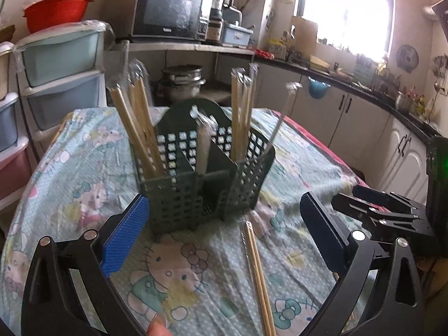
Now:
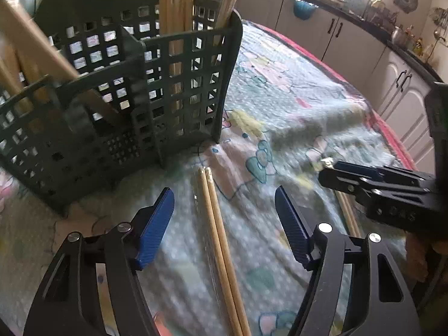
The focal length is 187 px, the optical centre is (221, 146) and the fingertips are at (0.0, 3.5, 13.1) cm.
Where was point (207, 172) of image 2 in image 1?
[249, 224]
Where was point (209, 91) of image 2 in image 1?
[254, 182]
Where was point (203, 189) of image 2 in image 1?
[247, 232]
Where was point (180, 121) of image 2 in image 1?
[237, 197]
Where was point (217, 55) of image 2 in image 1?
[261, 166]
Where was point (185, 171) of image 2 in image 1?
[237, 223]
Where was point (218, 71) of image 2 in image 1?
[260, 174]
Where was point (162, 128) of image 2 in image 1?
[230, 200]
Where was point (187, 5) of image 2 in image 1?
[246, 129]
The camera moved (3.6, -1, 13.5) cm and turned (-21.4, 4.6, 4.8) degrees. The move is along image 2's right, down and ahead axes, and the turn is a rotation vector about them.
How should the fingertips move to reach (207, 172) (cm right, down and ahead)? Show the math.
In image 1: (249, 224)
Lens distortion: too large to triangulate
Depth ≈ 15.1 cm
Right of the camera = (x - centre x) · depth / focal length = (207 - 221) · 15.1 / 187 = -1.1 cm
Down from the camera = (y - centre y) · depth / focal length = (172 - 146) · 15.1 / 187 = 2.1 cm
From the fingertips = (right, down, depth) - fingertips = (-1.1, 2.1, 15.1) - (0.0, 3.5, 13.1) = (-1.1, -1.4, 2.0) cm
Is that point where the fingertips would close? no
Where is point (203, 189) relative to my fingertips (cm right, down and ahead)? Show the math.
In image 1: (247, 232)
Lens distortion: too large to triangulate
Depth ≈ 14.1 cm
Right of the camera = (x - centre x) · depth / focal length = (203 - 221) · 14.1 / 187 = -1.4 cm
Down from the camera = (y - centre y) · depth / focal length = (189 - 146) · 14.1 / 187 = 3.2 cm
From the fingertips = (right, down, depth) - fingertips = (-1.4, 3.2, 14.1) - (0.0, 3.5, 13.1) = (-1.4, -0.3, 1.0) cm
Is that point where the fingertips would close? maybe
